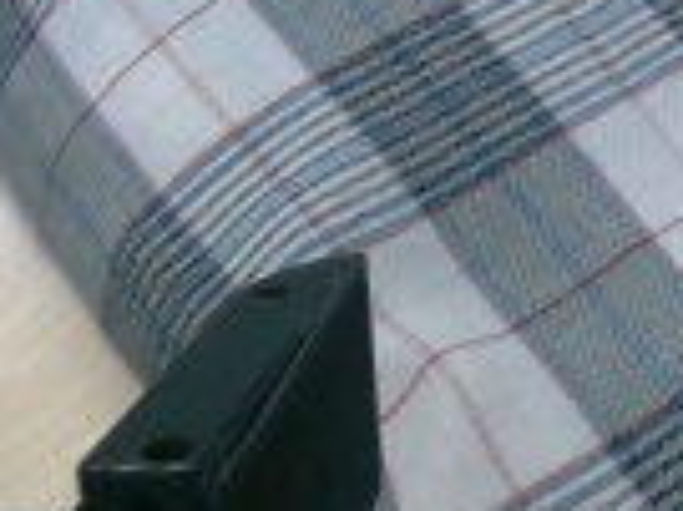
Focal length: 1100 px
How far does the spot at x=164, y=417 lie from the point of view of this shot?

It's about 7.9 centimetres away.

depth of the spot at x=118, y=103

It's roughly 24.3 centimetres from the lens.

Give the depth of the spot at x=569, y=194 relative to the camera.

It's about 22.0 centimetres away.

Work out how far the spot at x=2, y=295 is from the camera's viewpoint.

It's roughly 29.3 centimetres from the lens.

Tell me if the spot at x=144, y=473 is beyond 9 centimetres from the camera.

no

